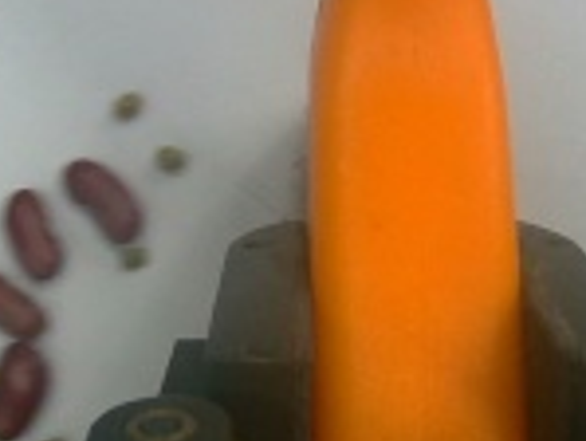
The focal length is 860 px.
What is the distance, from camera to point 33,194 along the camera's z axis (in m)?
0.152

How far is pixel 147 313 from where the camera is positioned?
15.1 cm

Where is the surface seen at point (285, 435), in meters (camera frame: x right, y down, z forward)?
(-0.001, 0.019, 0.074)

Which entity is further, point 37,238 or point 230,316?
point 37,238

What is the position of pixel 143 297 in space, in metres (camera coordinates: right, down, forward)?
(-0.026, 0.014, 0.152)

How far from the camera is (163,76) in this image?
0.165 metres

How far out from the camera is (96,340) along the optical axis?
14.9cm

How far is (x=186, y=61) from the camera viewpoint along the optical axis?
0.167m

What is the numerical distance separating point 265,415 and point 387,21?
38 mm

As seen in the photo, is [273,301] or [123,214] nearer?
[273,301]

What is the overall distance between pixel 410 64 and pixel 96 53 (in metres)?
0.098

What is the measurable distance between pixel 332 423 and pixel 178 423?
0.016 m

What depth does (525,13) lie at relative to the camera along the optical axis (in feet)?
0.600

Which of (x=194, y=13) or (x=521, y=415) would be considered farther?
(x=194, y=13)

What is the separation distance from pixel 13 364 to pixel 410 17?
0.313 ft

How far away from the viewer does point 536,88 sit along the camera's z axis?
0.584ft

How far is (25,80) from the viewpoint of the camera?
0.528 feet
